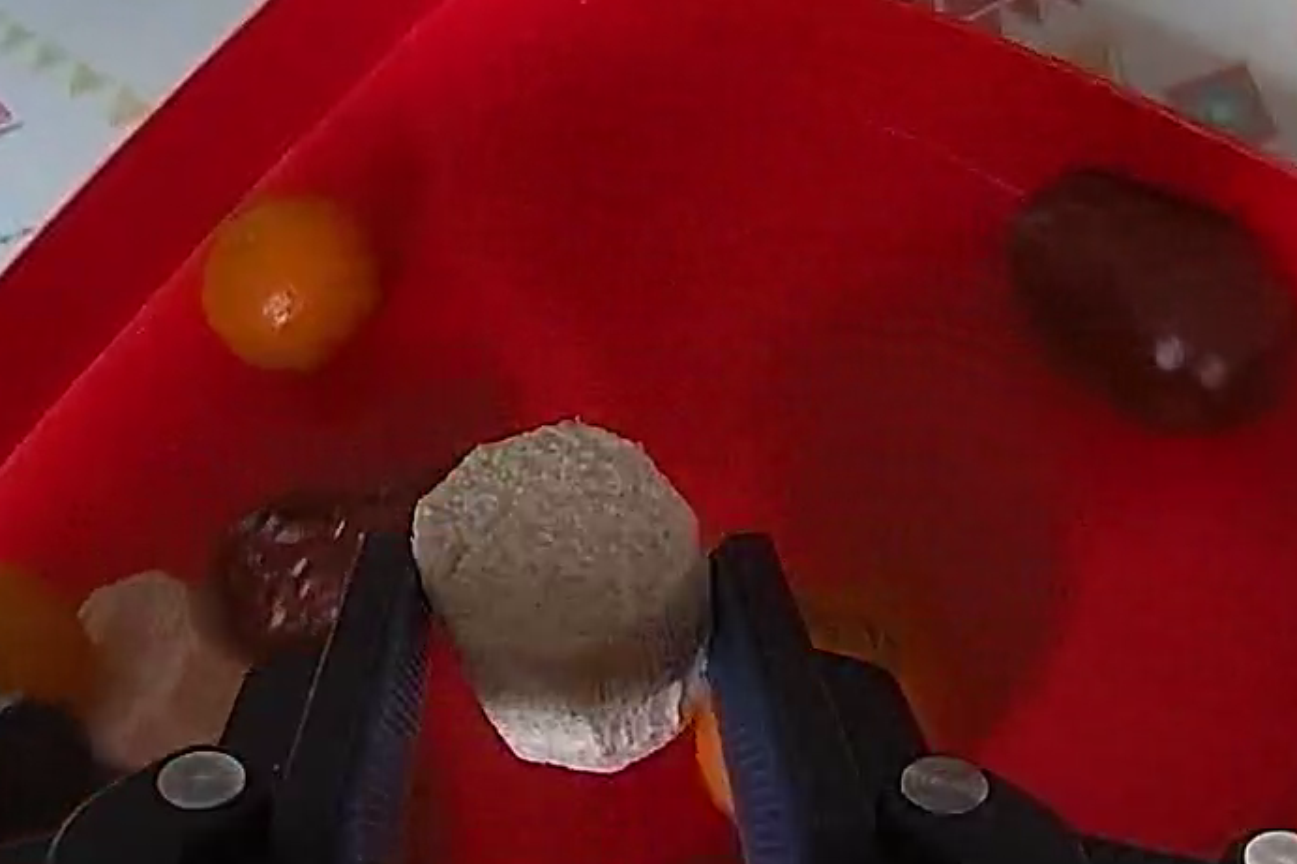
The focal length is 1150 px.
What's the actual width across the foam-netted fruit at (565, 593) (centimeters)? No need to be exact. approximately 3 cm
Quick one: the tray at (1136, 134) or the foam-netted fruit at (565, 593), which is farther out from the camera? the tray
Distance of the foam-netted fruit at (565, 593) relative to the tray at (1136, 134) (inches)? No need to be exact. approximately 4 in
